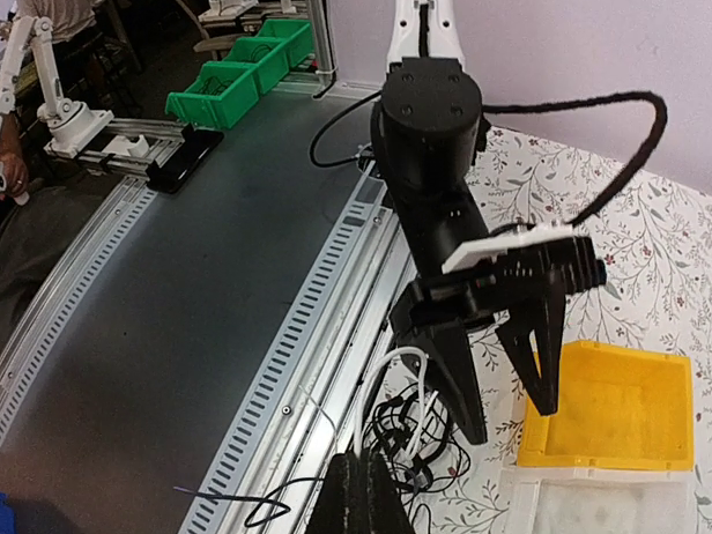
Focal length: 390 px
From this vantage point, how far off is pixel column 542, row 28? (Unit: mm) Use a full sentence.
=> Pixel column 542, row 28 has a depth from the camera of 511 millimetres.
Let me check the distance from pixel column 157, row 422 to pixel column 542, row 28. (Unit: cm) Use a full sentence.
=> The distance separating pixel column 157, row 422 and pixel column 542, row 28 is roughly 79.2 centimetres.
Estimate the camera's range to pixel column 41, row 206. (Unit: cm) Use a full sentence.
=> Pixel column 41, row 206 has a depth from the camera of 70.8 centimetres.
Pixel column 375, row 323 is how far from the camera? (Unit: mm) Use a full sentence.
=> Relative to the camera, pixel column 375, row 323 sits at a depth of 453 millimetres.
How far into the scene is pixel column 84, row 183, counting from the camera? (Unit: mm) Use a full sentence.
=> The estimated depth of pixel column 84, row 183 from the camera is 735 millimetres.
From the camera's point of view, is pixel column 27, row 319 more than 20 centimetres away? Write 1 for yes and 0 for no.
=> 1
